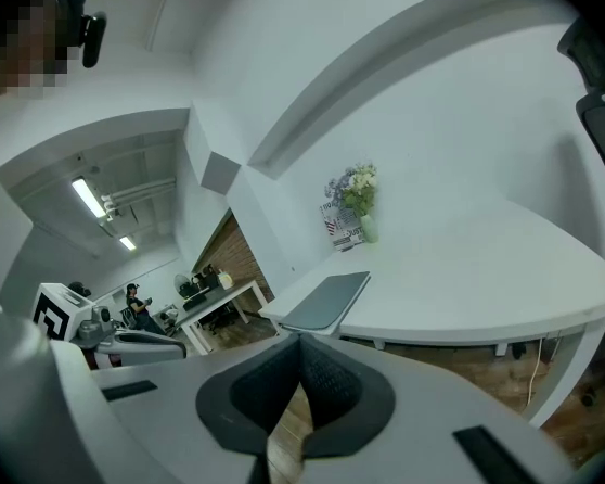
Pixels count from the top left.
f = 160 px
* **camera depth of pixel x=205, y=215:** 192 centimeters
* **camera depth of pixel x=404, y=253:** 44 centimeters
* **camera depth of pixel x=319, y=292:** 43 centimeters
